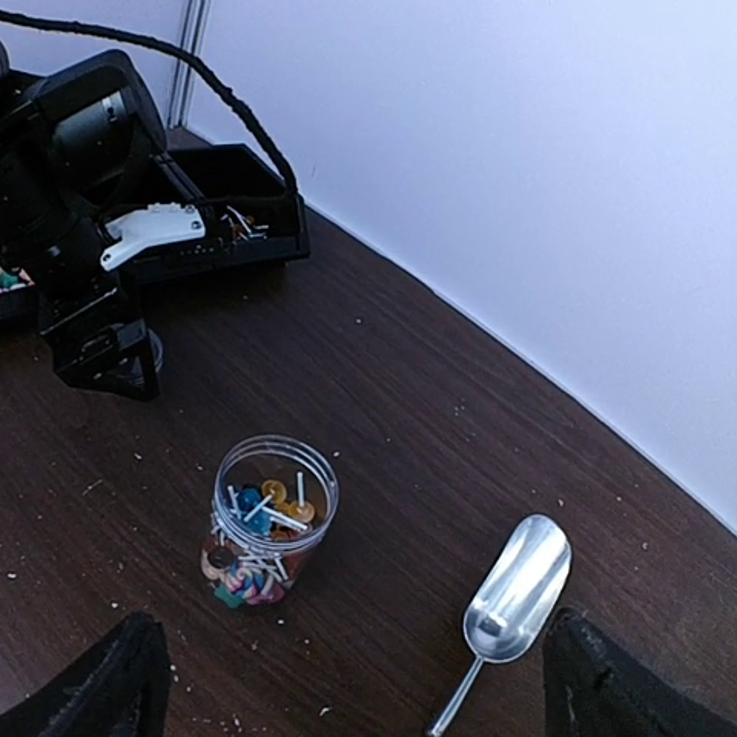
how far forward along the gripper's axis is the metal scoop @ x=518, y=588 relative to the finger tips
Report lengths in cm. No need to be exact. roughly 18 centimetres
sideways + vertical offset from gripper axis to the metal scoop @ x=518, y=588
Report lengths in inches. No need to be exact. 5 inches to the right, then 7 inches down
